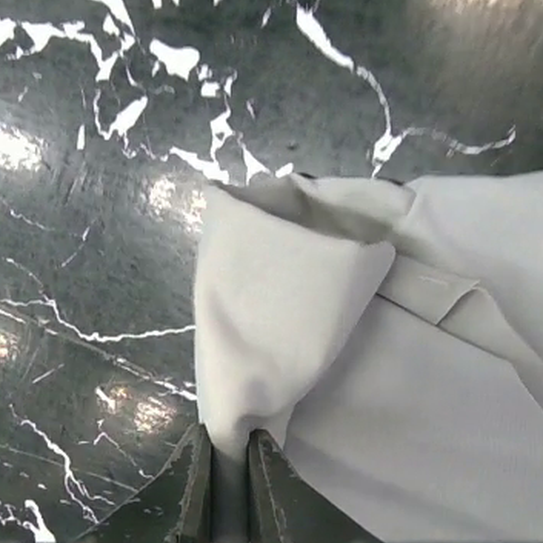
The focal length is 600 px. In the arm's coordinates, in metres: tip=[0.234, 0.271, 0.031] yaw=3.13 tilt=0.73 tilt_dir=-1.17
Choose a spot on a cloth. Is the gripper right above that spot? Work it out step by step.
Cloth: at (480, 357)
Going straight down, the gripper lands at: (231, 441)
Error right in the image ≈ 0.057 m
Error up in the image ≈ 0.021 m
Image right, in the arm's axes = (cos(yaw), sin(yaw)) = (cos(3.13), sin(3.13)) = (-1.000, 0.012)
Image up, in the arm's axes = (-sin(yaw), cos(yaw)) = (-0.012, -1.000)
Move = error right * image right + error up * image up = 0.057 * (-1.000, 0.012) + 0.021 * (-0.012, -1.000) = (-0.057, -0.020) m
Target = tip + move = (0.234, 0.271) + (-0.057, -0.020) = (0.177, 0.251) m
Length of the move = sqrt((-0.057)^2 + (-0.020)^2) = 0.060 m
Lined up (within 0.02 m)? 0.060 >= 0.02, so no
